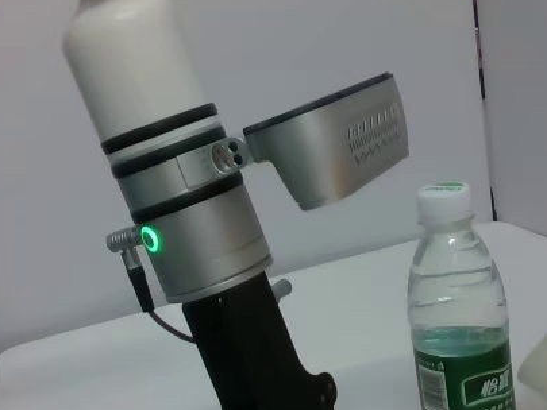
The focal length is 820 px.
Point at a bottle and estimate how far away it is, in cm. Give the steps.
Location: (457, 304)
Edge pixels: (412, 333), (507, 320)
Span in the image = sqrt((507 - 412)^2 + (333 - 320)^2) = 96 px
True span ≈ 5.7 cm
Distance = focal length * true span / span in the image = 820 * 5.7 / 96 = 48.7 cm
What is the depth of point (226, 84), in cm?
88.2
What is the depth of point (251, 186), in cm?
92.4
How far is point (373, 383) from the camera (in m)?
0.651
